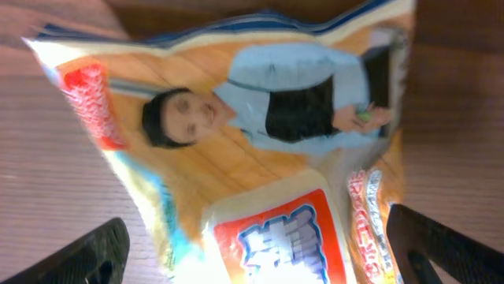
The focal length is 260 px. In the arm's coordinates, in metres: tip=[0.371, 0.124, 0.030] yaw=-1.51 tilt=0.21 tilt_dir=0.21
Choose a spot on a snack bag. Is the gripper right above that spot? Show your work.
Snack bag: at (237, 110)
Where the gripper would land: (250, 221)
Error right in the picture ≈ -0.005 m
Error up in the picture ≈ 0.043 m
Picture right, in the arm's axes = (cos(yaw), sin(yaw)) = (cos(-1.51), sin(-1.51)) = (0.061, -0.998)
Picture up, in the arm's axes = (-sin(yaw), cos(yaw)) = (0.998, 0.061)
Move = error right × picture right + error up × picture up = -0.005 × (0.061, -0.998) + 0.043 × (0.998, 0.061) = (0.043, 0.008) m
Target = tip + move = (0.371, 0.124) + (0.043, 0.008) = (0.414, 0.132) m
Distance to move = √(0.043² + 0.008²) = 0.044 m
Lined up (within 0.02 m)? 0.044 ≥ 0.02, so no
